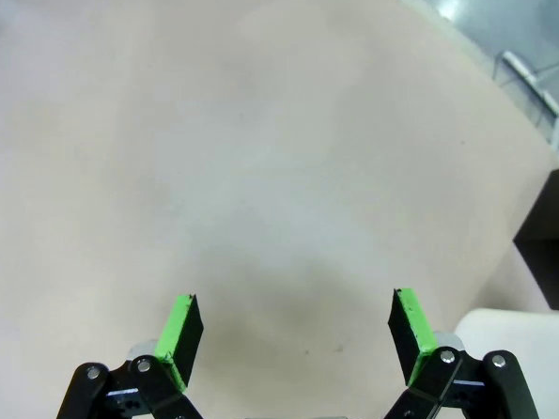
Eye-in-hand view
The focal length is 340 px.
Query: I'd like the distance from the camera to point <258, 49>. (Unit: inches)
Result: 10.5
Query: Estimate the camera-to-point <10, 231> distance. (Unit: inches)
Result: 8.8
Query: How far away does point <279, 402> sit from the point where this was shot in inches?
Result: 9.5
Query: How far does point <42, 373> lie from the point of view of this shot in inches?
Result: 8.5
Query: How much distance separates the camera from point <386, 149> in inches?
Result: 10.7
